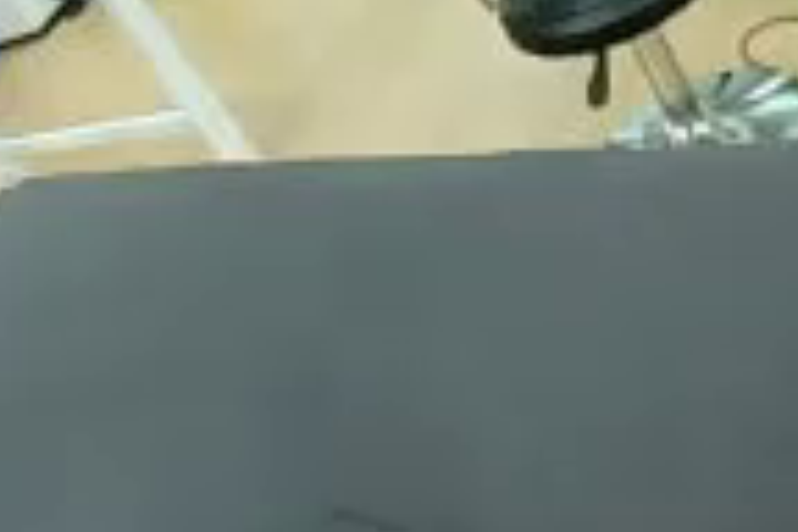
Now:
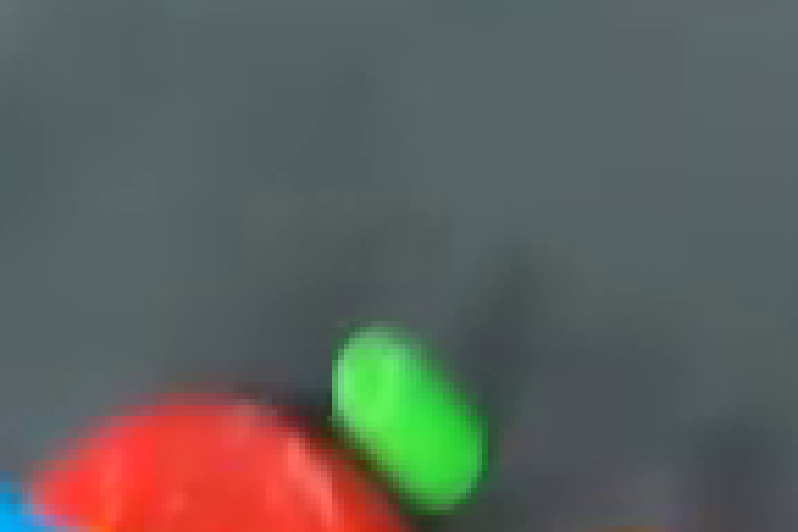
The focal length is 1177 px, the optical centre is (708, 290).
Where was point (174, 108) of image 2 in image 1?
[121, 434]
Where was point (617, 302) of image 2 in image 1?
out of view
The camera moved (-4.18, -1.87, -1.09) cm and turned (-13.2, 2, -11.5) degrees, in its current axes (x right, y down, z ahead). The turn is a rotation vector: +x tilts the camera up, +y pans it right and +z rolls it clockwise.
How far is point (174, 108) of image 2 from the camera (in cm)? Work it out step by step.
In image 1: (121, 434)
Lens distortion: too large to triangulate
Depth: about 47.6 cm
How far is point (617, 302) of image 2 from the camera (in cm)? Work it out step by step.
In image 1: out of view, so can't triangulate
Depth: about 36.7 cm
